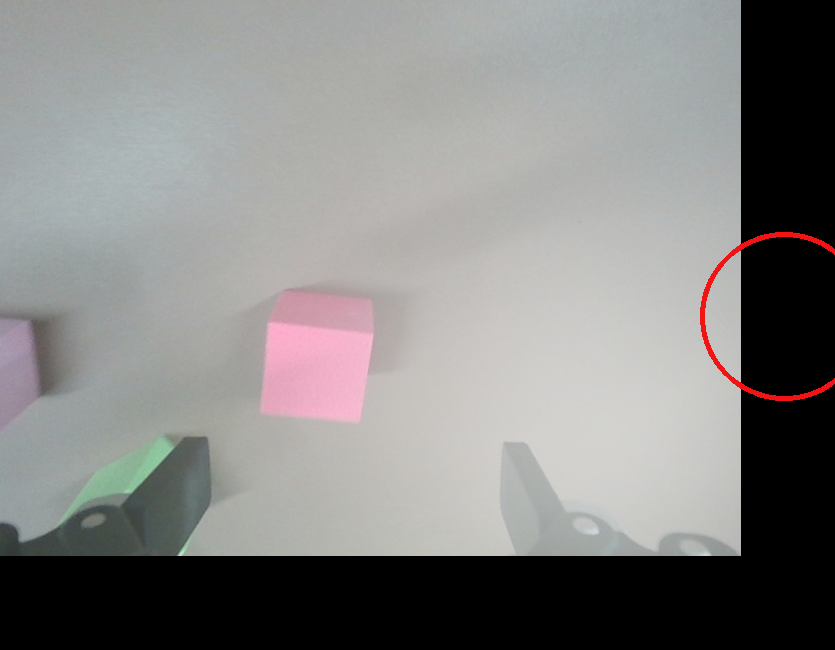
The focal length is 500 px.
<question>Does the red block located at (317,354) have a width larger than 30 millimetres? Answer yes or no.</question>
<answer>Yes.</answer>
